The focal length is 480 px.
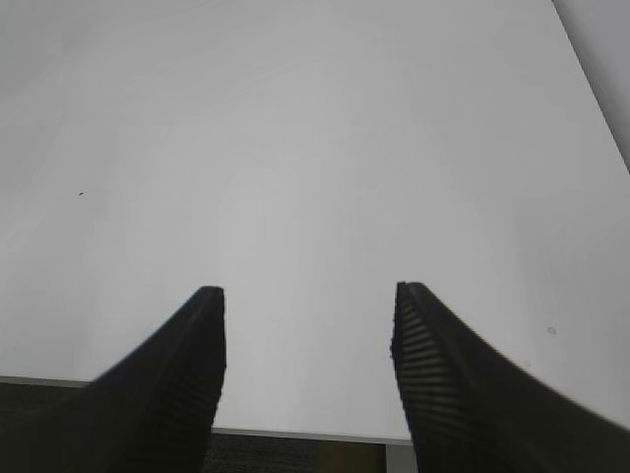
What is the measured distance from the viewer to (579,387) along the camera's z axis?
0.351 meters

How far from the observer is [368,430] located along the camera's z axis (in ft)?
1.077

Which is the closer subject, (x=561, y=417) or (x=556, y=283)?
(x=561, y=417)

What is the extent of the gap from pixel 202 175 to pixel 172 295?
0.124 meters

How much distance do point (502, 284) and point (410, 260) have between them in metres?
0.076

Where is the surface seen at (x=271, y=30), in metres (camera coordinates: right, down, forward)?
(-0.057, -0.230, 0.594)

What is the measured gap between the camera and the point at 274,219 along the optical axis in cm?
42.8

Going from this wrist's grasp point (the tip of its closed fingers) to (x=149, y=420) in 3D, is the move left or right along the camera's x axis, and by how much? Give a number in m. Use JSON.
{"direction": "left", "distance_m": 0.022}

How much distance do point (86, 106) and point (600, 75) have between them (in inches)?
22.80

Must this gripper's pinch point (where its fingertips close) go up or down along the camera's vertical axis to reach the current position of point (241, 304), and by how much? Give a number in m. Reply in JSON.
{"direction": "down", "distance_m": 0.042}

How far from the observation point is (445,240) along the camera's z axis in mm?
421

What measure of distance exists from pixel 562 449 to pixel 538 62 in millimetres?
605

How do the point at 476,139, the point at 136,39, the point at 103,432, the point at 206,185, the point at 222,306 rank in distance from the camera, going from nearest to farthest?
the point at 103,432 → the point at 222,306 → the point at 206,185 → the point at 476,139 → the point at 136,39

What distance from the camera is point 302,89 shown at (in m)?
0.532

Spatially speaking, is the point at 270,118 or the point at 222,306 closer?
the point at 222,306

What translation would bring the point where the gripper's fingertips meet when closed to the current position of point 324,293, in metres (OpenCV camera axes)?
(0.007, 0.035, 0.266)

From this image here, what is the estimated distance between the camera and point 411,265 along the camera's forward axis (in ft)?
1.328

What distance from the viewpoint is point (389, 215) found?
1.427 ft

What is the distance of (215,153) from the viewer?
47.1 cm

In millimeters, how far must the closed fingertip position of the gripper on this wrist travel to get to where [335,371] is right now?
245

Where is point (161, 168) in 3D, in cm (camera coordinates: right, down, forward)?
(-14.6, -4.6, 45.6)

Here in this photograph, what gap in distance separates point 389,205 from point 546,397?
0.373m

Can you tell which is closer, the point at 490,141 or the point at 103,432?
the point at 103,432

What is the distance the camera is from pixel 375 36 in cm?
59.4

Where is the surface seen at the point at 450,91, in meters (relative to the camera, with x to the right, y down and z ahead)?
(0.148, -0.141, 0.539)

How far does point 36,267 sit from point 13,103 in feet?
0.689

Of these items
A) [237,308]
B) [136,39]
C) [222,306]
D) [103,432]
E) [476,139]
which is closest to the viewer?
[103,432]
